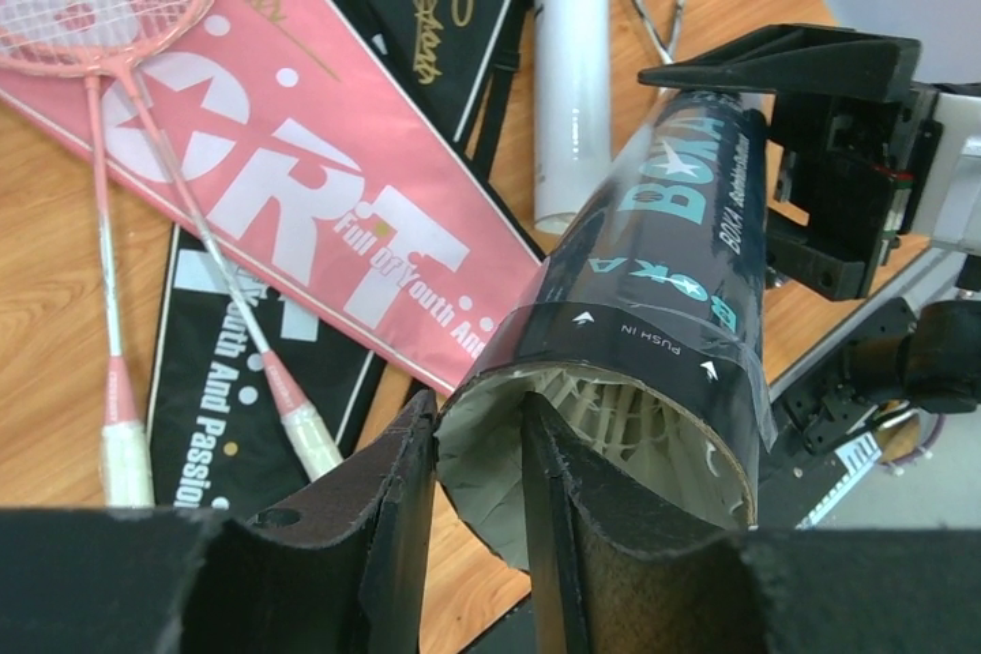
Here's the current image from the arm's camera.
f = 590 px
From the camera's view, is it untrue that the white tube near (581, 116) is not to the left of the pink racket? no
Tap the pink racket on its left side, camera view. Does the pink racket end up closer or farther, relative to the white tube? closer
